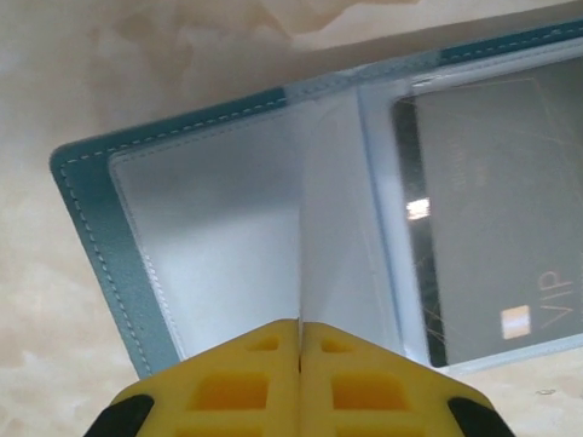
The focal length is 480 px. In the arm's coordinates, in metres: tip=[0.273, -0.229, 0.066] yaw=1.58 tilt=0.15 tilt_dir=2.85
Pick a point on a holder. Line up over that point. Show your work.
Holder: pixel (87, 195)
Where the gripper would land: (293, 242)
Offset right in the picture ≈ -0.059 m
Offset up in the picture ≈ 0.015 m
Picture right, in the arm's axes = (cos(yaw), sin(yaw)) = (cos(1.58), sin(1.58)) = (-0.009, 1.000)
Picture up, in the arm's axes = (-sin(yaw), cos(yaw)) = (-1.000, -0.009)
Move = offset right * picture right + offset up * picture up = -0.059 * (-0.009, 1.000) + 0.015 * (-1.000, -0.009) = (-0.014, -0.059) m
Target = tip + move = (0.273, -0.229) + (-0.014, -0.059) = (0.259, -0.288) m
Length of the move = sqrt((-0.014)^2 + (-0.059)^2) = 0.061 m
Lined up to begin with (within 0.02 m)? 0.061 >= 0.02, so no
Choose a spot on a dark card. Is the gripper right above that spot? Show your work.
Dark card: pixel (512, 212)
Where the gripper would land: (293, 242)
Offset right in the picture ≈ 0.062 m
Offset up in the picture ≈ 0.010 m
Picture right, in the arm's axes = (cos(yaw), sin(yaw)) = (cos(1.58), sin(1.58)) = (-0.009, 1.000)
Picture up, in the arm's axes = (-sin(yaw), cos(yaw)) = (-1.000, -0.009)
Move = offset right * picture right + offset up * picture up = 0.062 * (-0.009, 1.000) + 0.010 * (-1.000, -0.009) = (-0.011, 0.062) m
Target = tip + move = (0.273, -0.229) + (-0.011, 0.062) = (0.262, -0.167) m
Length of the move = sqrt((-0.011)^2 + 0.062^2) = 0.063 m
Lined up (within 0.02 m)? 0.063 >= 0.02, so no
